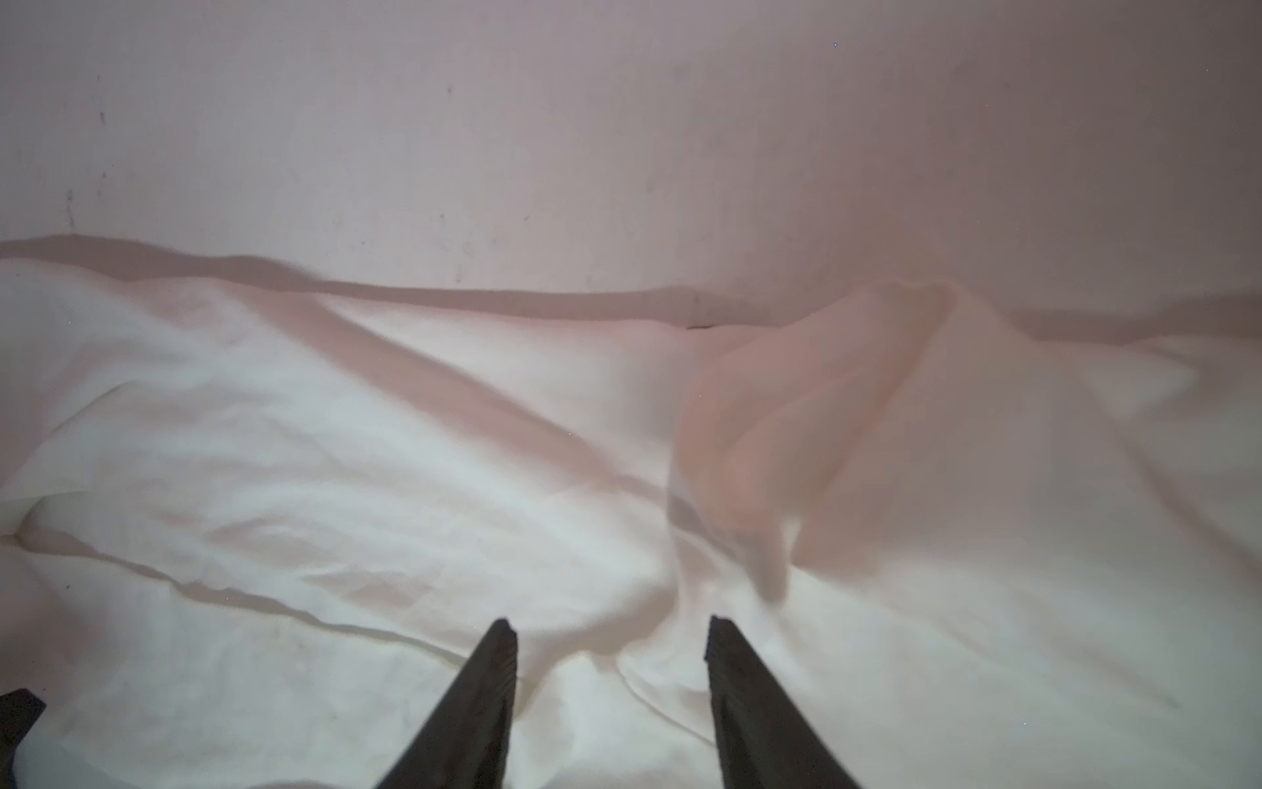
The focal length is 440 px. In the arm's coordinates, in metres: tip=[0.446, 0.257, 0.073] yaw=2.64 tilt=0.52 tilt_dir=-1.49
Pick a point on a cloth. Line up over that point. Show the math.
Cloth: pixel (304, 480)
Going straight down, the gripper lands at: (654, 548)
Gap right in the picture ≈ -0.150 m
Gap up in the picture ≈ 0.012 m
Picture right, in the arm's axes = (cos(yaw), sin(yaw)) = (cos(2.64), sin(2.64)) = (-0.877, 0.481)
Picture up, in the arm's axes = (-sin(yaw), cos(yaw)) = (-0.481, -0.877)
Move = gap right * picture right + gap up * picture up = -0.150 * (-0.877, 0.481) + 0.012 * (-0.481, -0.877) = (0.126, -0.083) m
New position = tip + move = (0.446, 0.257) + (0.126, -0.083) = (0.572, 0.174) m
Distance to move = sqrt(0.126^2 + (-0.083)^2) = 0.151 m
Lined up before moving (within 0.02 m)? 0.151 >= 0.02, so no
